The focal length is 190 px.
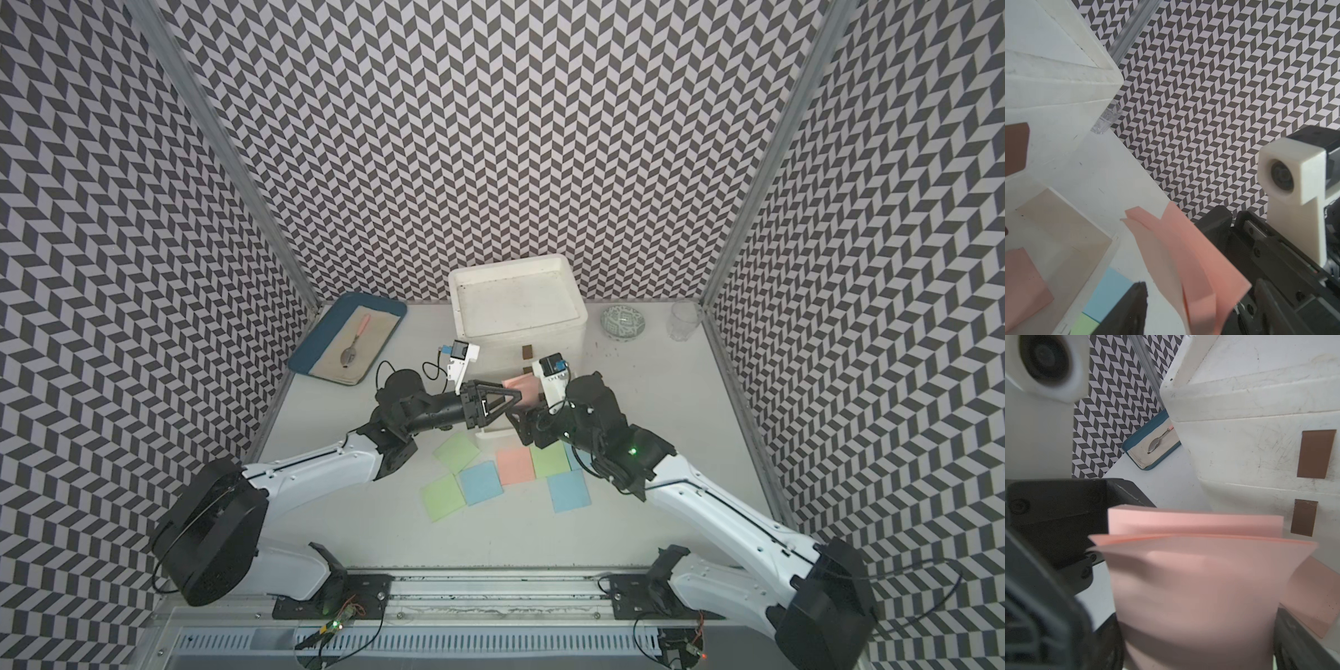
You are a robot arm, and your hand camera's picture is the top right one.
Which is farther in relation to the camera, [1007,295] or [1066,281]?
[1066,281]

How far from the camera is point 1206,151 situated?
0.685 m

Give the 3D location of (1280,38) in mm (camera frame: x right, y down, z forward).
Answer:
(311, -347, 527)

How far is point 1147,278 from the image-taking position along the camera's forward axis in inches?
15.14

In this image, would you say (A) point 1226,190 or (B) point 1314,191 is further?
(A) point 1226,190

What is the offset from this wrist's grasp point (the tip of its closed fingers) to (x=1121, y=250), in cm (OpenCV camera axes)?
(-11.2, 10.4, 29.6)

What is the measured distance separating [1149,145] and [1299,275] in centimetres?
67.0

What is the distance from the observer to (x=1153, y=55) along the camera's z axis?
66.9 cm

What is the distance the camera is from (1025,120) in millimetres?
130

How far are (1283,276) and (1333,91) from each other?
0.618m

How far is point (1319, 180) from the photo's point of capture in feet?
0.326

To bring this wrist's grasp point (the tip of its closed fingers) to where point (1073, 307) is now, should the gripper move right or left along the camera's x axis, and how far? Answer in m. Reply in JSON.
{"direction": "left", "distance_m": 0.117}

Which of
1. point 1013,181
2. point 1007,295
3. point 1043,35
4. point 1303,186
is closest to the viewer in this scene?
point 1303,186

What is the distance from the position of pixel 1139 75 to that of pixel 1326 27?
1.871ft

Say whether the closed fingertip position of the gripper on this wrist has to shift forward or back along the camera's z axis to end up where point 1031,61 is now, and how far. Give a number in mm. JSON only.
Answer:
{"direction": "forward", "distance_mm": 25}

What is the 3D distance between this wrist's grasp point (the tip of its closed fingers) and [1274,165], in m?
0.081

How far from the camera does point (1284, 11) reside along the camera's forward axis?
51.1cm

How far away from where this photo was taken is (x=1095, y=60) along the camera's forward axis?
0.727 ft

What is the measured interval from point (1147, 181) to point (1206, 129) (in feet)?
0.888

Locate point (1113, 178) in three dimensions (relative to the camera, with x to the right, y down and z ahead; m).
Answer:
(-0.155, 0.030, 0.526)

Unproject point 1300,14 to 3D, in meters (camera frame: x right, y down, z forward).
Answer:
(0.349, -0.391, 0.500)

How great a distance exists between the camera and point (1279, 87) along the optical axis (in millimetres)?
554

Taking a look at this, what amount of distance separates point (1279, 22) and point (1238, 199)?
528 mm

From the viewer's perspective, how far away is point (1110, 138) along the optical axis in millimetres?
643

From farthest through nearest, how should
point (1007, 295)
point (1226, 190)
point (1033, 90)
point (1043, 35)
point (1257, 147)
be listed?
point (1226, 190) > point (1257, 147) > point (1007, 295) > point (1043, 35) > point (1033, 90)

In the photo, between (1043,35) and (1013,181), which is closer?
(1013,181)

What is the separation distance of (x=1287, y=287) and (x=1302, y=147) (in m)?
0.083
